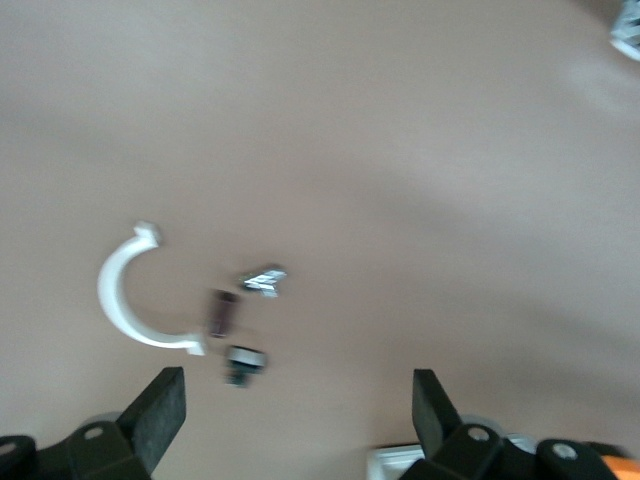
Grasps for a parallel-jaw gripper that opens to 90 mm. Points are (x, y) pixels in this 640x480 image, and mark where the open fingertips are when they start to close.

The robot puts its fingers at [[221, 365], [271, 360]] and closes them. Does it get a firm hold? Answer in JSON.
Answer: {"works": true}

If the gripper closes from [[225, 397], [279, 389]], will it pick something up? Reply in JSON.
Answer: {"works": false, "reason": "misses"}

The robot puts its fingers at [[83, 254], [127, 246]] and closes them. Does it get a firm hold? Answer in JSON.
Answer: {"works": false, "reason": "finger_hits_object"}

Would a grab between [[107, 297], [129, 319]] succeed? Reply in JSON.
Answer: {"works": false, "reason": "too_narrow"}

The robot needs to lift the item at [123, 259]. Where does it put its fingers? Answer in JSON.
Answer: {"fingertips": [[104, 312], [133, 304]]}

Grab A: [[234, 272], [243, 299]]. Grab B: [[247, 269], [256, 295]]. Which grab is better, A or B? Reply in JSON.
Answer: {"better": "B", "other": "slips"}

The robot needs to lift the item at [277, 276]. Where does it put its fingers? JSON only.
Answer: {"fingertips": [[257, 265], [273, 299]]}

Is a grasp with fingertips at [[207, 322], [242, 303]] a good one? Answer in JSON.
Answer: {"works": false, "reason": "slips"}

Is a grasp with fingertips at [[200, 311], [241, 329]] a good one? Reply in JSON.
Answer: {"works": true}

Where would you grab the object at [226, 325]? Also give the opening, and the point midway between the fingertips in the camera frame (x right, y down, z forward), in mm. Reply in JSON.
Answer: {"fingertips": [[207, 309], [240, 318]], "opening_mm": 48, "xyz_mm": [-142, 100, 554]}

